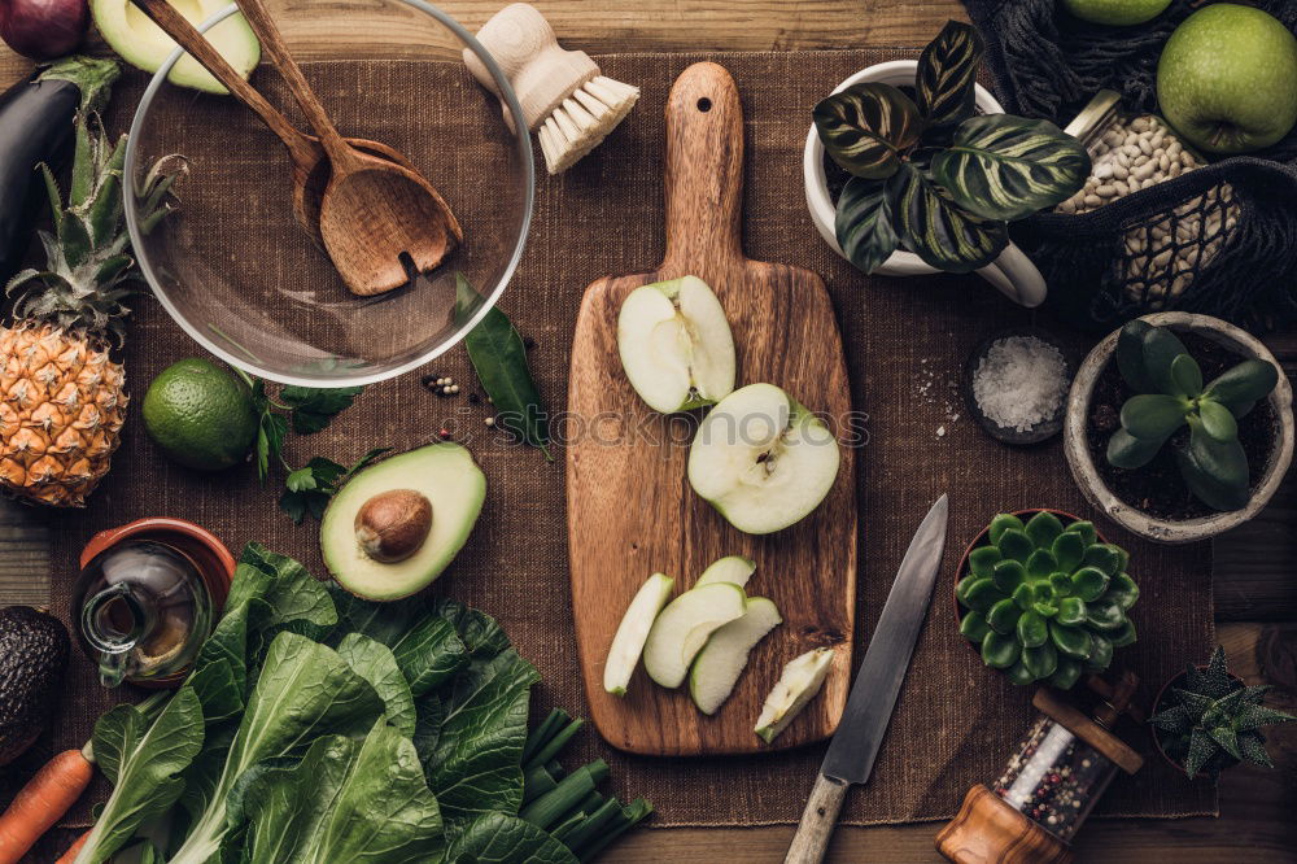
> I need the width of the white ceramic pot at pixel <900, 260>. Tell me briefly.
About 106 mm.
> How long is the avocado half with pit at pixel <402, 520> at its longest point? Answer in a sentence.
It measures roughly 92 mm.
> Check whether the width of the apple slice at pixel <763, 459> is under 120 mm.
yes
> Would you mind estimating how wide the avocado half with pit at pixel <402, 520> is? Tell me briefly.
65 mm
